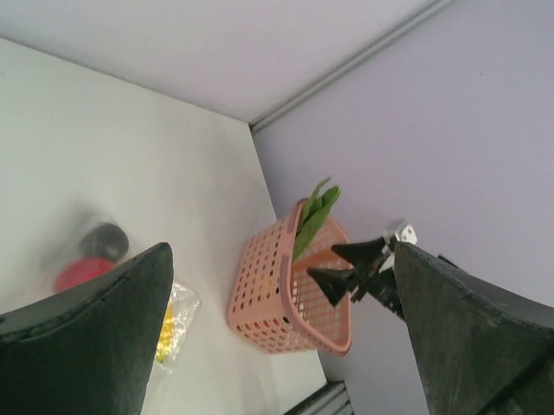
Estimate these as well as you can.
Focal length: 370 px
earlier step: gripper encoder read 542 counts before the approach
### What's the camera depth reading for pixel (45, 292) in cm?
Its depth is about 48.9 centimeters.

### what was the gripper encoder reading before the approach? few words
542 counts

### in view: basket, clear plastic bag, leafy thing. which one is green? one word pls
Leafy

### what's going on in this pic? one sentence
A pink perforated basket lies tipped on a white surface with a green leafy item at its rim, a black robot gripper beside it, and a clear plastic bag with something yellow in it to the left.

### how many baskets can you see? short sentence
There is one basket.

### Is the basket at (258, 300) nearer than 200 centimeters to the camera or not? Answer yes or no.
yes

